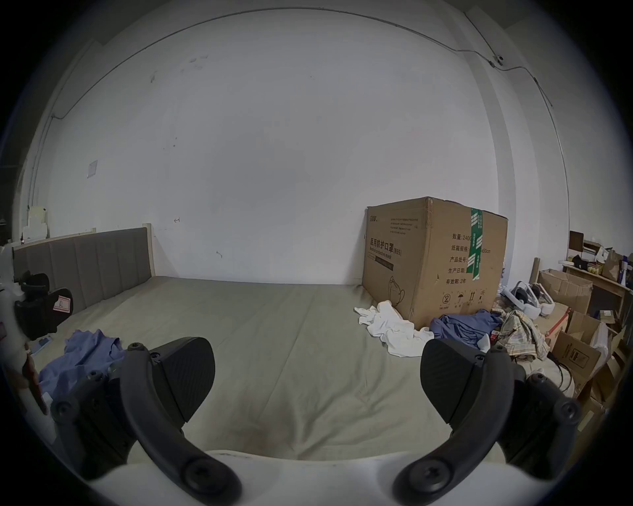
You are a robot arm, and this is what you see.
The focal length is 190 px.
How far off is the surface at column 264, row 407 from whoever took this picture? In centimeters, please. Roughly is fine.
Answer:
Maybe 30 centimeters.
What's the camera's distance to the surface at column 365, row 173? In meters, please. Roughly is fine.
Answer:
That's 1.09 meters.
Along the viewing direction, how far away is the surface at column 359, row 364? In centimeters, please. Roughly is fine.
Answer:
Roughly 46 centimeters from the viewpoint.
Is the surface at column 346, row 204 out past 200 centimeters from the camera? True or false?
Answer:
False
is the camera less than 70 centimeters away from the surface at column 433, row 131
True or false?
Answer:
False
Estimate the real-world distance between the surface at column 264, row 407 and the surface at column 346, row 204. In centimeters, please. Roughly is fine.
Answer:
Around 107 centimeters.
